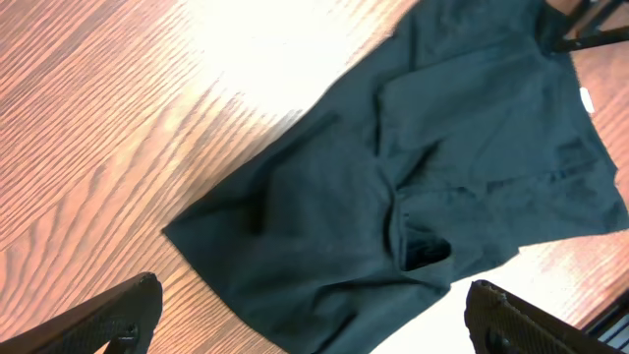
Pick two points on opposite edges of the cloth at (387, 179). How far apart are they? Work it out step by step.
Physical size ≈ 42.3 cm
Edges: (197, 271), (578, 88)
Size in the image = √((578 - 197)² + (271 - 88)²) = 423 px
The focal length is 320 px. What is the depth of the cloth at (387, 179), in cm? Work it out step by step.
Depth = focal length × physical size / size in the image = 320 × 42.3 / 423 = 32.0 cm
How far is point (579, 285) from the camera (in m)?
0.363
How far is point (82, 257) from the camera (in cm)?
29.9
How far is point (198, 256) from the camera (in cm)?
30.8
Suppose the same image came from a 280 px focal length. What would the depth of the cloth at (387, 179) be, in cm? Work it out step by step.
Depth = focal length × physical size / size in the image = 280 × 42.3 / 423 = 28.0 cm
